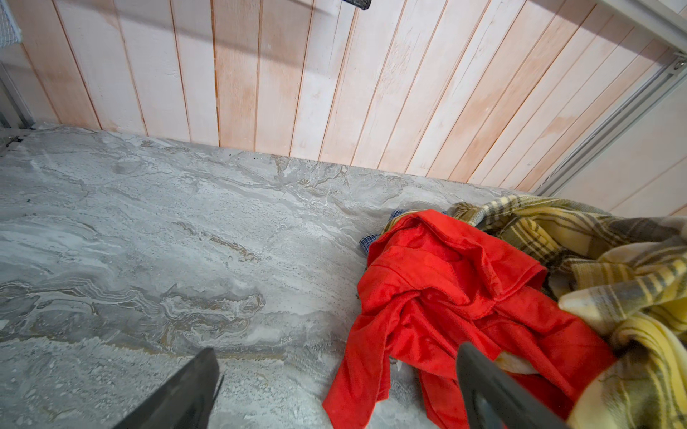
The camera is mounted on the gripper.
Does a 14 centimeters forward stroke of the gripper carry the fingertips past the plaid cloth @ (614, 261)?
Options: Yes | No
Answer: Yes
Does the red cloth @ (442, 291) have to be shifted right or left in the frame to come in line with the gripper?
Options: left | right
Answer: left
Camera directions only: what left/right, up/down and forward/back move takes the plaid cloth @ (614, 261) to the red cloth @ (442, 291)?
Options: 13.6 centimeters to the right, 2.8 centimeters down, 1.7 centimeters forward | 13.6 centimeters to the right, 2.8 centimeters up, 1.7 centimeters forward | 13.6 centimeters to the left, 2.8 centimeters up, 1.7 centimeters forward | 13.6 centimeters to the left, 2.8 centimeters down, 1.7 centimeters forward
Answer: 13.6 centimeters to the left, 2.8 centimeters down, 1.7 centimeters forward
